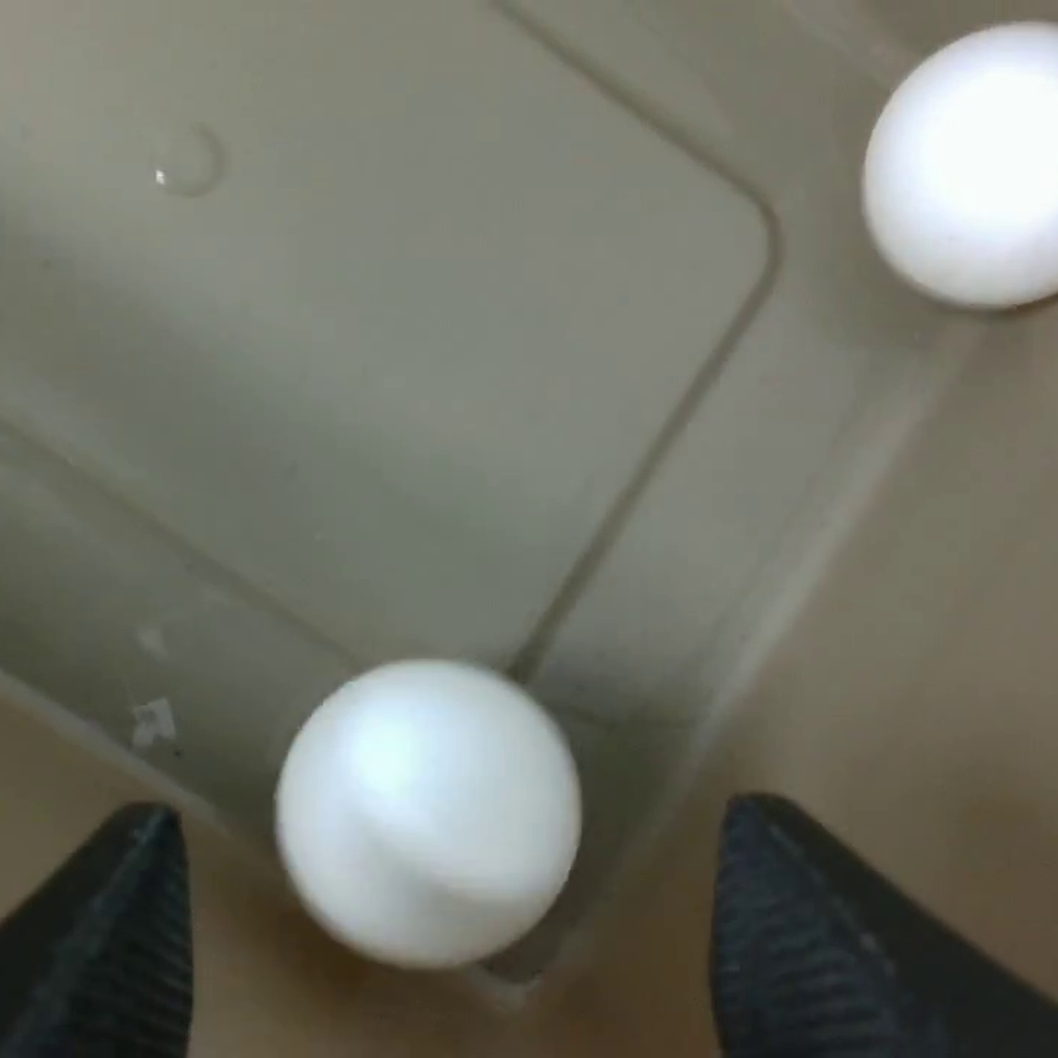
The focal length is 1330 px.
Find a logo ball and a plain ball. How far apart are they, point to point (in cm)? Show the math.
Logo ball: at (1008, 160), depth ≈ 18.4 cm
Plain ball: at (426, 813), depth ≈ 17.0 cm
Gap across the image ≈ 11.8 cm
Depth gap = 18.4 - 17.0 = 1.4 cm
Distance = sqrt(gap across the image^2 + depth gap^2) = sqrt(11.8^2 + 1.4^2) = 11.9 cm
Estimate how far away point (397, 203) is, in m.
0.209
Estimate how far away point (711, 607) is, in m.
0.214
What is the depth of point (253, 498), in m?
0.204
